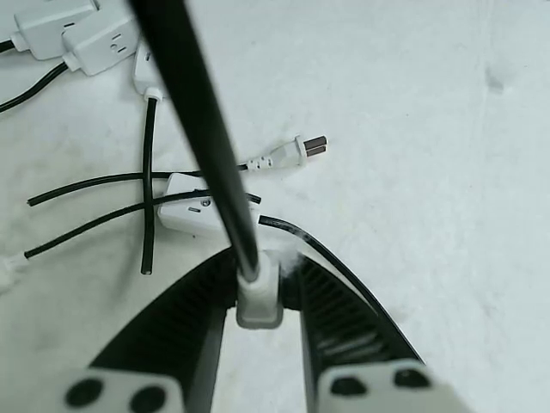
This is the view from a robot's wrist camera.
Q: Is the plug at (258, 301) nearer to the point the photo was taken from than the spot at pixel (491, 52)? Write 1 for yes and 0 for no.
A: 1
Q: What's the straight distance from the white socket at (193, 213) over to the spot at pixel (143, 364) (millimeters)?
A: 136 millimeters
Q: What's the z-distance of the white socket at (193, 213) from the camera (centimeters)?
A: 21.3 centimeters
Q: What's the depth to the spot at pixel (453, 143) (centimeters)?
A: 27.2 centimeters
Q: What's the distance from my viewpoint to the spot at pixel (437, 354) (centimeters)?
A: 21.6 centimeters
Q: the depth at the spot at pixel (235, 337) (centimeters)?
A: 20.9 centimeters
